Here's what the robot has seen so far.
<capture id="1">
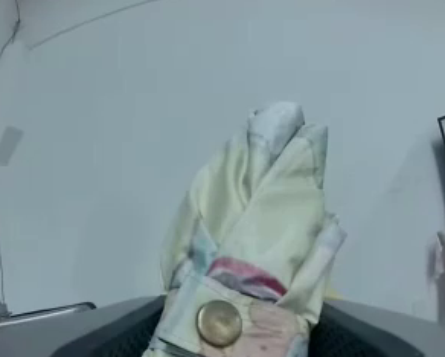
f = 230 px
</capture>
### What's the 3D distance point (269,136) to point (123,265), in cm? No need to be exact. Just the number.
94

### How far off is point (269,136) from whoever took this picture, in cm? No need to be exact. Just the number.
11

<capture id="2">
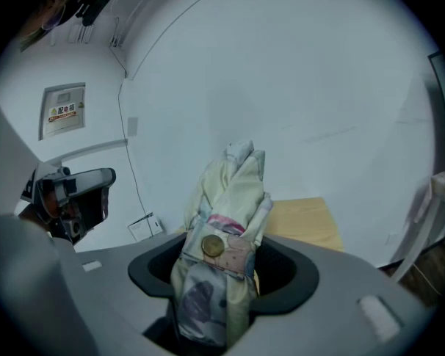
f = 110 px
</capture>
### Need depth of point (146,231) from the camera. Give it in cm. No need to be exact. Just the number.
94

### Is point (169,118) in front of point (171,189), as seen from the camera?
yes

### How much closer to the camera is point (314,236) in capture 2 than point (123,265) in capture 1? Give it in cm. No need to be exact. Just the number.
63

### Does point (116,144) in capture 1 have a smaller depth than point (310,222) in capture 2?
no

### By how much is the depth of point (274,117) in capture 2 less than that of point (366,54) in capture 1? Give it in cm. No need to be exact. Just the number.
54

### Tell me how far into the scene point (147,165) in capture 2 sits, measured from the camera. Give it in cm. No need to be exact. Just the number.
98

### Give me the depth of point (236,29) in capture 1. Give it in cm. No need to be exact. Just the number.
94

